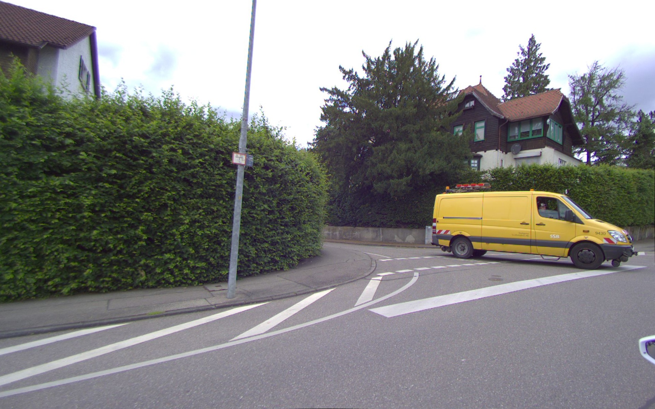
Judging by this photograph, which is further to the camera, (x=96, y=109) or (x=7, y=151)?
(x=96, y=109)

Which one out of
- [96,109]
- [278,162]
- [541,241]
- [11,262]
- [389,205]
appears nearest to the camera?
[11,262]

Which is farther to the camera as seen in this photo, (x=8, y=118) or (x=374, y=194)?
(x=374, y=194)

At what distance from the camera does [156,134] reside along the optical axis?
7.20 meters

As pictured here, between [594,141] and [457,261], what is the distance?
42.5 m

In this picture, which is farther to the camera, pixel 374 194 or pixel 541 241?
pixel 374 194

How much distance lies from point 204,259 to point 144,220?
147 cm

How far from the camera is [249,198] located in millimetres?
8009

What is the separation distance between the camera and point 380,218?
982 inches

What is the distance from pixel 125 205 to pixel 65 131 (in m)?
1.75

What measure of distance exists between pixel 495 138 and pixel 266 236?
26.7m

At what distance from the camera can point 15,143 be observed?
5946mm

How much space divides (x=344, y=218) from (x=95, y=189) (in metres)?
21.3

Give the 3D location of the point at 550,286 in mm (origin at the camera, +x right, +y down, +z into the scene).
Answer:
(4534, 1570, 6895)

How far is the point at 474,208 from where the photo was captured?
12.0 meters

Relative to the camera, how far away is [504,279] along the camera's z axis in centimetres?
756

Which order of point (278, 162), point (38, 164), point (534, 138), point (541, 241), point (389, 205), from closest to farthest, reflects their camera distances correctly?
point (38, 164)
point (278, 162)
point (541, 241)
point (389, 205)
point (534, 138)

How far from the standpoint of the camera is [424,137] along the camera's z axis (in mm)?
20859

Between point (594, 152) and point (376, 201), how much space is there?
30.8 m

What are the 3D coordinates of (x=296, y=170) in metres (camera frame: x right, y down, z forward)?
(-1.03, -1.08, 10.29)

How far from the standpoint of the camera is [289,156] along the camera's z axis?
9703 millimetres

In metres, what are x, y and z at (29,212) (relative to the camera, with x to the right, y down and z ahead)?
(-5.31, 0.10, 5.93)

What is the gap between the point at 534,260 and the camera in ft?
37.0
